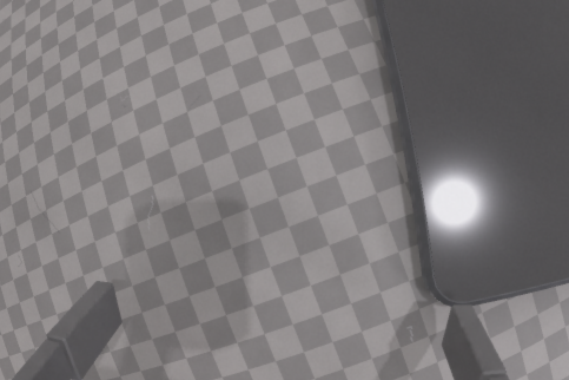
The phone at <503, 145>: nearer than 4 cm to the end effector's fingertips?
no
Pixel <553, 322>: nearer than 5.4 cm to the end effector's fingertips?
no
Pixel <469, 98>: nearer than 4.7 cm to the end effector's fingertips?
no
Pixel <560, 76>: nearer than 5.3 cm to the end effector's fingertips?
no
